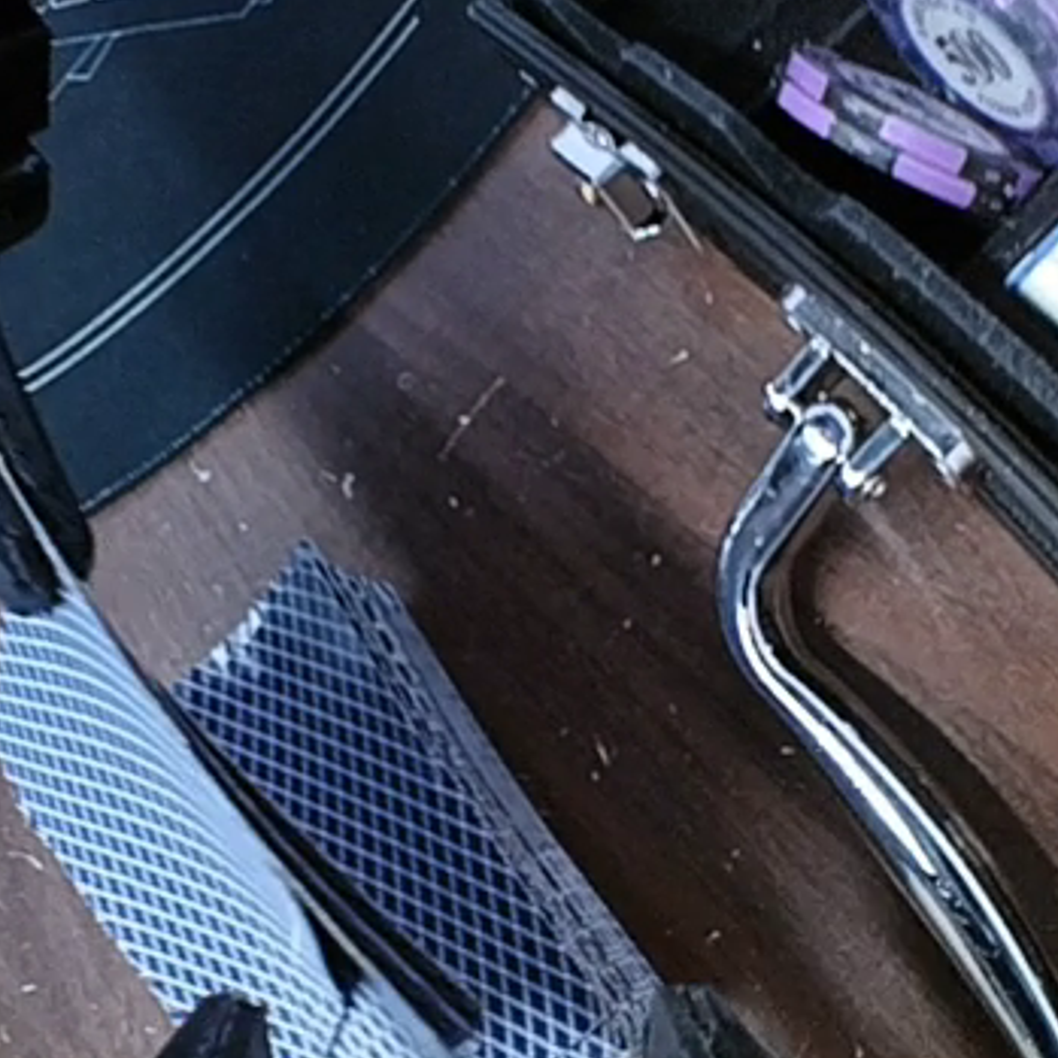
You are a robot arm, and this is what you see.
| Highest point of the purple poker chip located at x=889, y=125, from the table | 4 cm |
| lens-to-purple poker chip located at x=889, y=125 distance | 11 cm |
